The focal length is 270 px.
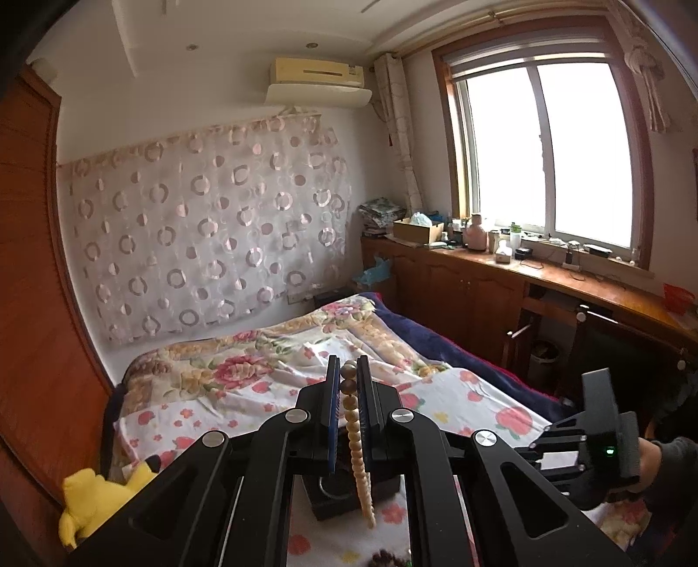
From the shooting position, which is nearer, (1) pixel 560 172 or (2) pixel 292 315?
(1) pixel 560 172

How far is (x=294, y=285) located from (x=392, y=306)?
2.736 feet

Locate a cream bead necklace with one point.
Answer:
(356, 441)

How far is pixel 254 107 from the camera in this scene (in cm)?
161.4

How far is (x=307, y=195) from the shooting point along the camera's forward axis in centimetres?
204.7

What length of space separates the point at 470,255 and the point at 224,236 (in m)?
1.740

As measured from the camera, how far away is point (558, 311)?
1047 millimetres

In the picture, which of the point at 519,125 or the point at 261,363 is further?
the point at 519,125

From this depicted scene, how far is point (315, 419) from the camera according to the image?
0.079 m

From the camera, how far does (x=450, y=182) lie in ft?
6.160

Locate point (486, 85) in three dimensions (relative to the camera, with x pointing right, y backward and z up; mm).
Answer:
(1049, -1353, 1609)

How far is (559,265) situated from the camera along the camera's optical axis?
4.093 feet

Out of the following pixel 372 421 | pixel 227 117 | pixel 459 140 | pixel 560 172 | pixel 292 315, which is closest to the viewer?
pixel 372 421

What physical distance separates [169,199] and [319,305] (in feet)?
4.940

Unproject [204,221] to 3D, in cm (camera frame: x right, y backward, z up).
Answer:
(-105.8, -171.1, 55.4)

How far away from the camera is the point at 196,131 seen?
1.459 metres

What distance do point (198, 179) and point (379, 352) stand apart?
1.703m

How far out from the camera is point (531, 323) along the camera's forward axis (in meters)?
1.079
